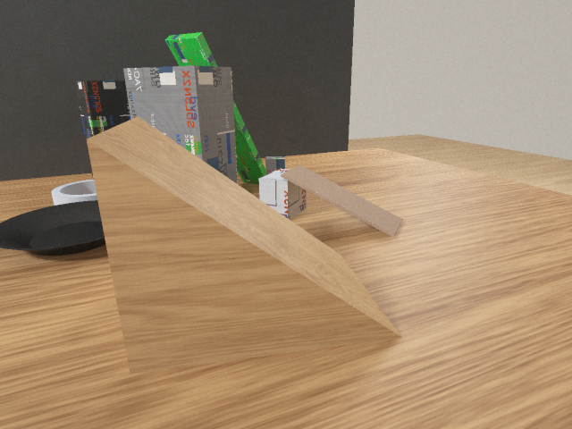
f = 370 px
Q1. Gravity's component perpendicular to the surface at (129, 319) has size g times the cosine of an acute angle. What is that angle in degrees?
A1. 90

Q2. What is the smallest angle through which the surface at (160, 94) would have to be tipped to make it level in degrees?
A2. 90

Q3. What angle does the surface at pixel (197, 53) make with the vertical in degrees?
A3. 34

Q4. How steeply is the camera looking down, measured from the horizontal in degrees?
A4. 19

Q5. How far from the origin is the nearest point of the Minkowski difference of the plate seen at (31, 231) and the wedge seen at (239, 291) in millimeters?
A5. 66

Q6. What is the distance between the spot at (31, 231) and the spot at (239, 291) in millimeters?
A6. 319

